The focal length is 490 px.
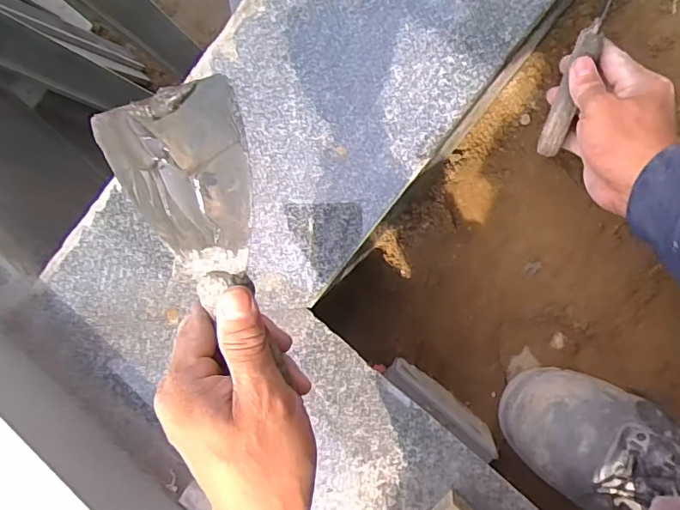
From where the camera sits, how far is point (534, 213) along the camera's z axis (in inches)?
19.34

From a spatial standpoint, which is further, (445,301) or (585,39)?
(445,301)

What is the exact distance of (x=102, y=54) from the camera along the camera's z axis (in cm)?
145.6

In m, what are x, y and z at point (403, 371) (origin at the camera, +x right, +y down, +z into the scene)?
(0.058, 0.107, 0.457)

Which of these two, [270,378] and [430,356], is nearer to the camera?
[270,378]

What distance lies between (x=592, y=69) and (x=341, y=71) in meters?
0.199

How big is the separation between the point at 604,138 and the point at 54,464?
18.68 inches

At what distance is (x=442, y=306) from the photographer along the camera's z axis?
0.496 m

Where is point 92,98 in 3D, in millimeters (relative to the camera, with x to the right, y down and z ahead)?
(-586, -371, 1170)

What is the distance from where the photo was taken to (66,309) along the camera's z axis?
0.451m

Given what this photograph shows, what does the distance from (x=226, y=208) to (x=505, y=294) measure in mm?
348

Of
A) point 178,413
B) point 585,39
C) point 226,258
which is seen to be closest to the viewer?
point 178,413

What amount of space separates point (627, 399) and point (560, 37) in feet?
1.102

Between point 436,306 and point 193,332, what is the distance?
11.84 inches

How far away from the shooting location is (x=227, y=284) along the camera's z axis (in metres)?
0.246

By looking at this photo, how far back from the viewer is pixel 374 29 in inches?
16.31

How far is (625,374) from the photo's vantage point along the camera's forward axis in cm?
47.3

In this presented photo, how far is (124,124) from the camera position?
0.800 ft

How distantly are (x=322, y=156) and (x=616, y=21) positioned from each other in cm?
30.4

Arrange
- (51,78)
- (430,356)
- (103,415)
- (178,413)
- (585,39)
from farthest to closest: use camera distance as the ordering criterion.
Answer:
(51,78), (430,356), (103,415), (585,39), (178,413)

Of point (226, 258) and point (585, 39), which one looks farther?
point (585, 39)

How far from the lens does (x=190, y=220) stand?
24.9 centimetres

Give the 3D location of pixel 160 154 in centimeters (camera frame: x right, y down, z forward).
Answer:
(-8.6, -4.8, 23.8)
